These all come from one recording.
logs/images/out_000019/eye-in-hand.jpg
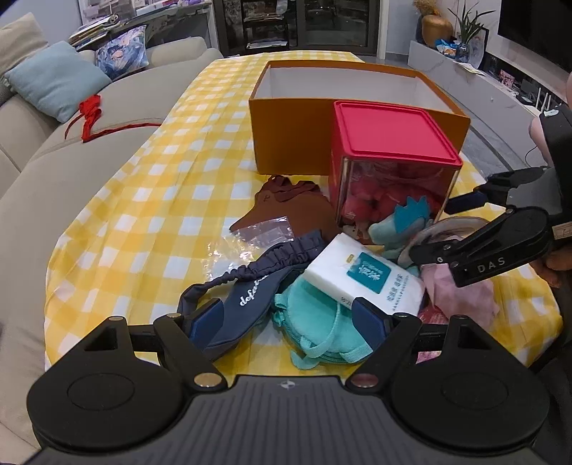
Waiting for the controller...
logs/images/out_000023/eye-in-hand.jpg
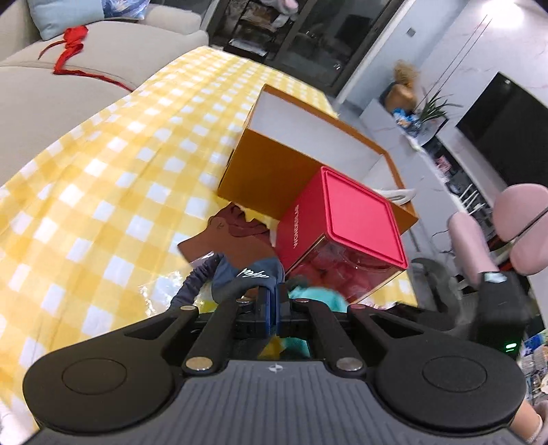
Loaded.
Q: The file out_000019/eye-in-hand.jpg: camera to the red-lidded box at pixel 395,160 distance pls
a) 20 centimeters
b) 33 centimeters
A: a
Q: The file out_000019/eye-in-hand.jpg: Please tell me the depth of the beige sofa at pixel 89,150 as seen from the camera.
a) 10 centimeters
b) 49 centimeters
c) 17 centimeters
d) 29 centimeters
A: b
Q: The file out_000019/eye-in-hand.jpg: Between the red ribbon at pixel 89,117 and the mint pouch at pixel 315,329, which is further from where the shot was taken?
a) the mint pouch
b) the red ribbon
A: b
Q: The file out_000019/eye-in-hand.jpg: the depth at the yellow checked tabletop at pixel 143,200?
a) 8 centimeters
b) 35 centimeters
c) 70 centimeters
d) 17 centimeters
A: b
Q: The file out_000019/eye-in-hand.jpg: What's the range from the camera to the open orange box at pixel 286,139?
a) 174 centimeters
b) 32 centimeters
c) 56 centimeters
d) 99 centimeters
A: b
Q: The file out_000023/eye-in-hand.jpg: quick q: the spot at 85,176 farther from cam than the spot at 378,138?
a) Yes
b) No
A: b
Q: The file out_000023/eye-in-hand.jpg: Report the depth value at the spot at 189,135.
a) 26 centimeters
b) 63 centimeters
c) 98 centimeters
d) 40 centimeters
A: d
